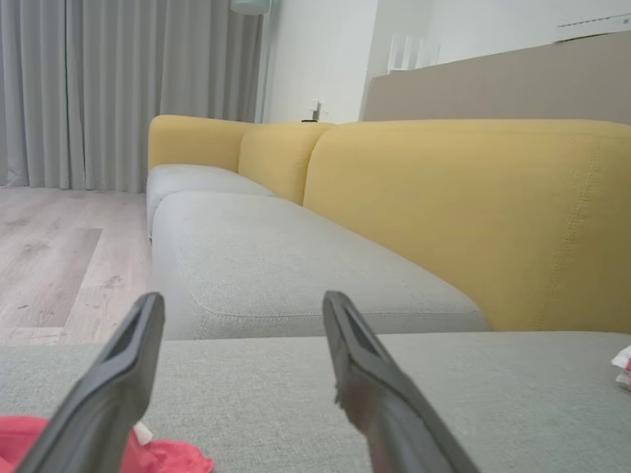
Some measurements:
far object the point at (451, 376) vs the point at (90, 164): The point at (90, 164)
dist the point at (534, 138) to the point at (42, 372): 872 millimeters
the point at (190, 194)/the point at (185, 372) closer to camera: The point at (185, 372)
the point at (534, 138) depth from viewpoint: 824 millimeters
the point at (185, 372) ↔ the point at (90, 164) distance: 3470 millimeters
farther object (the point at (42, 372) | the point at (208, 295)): The point at (208, 295)
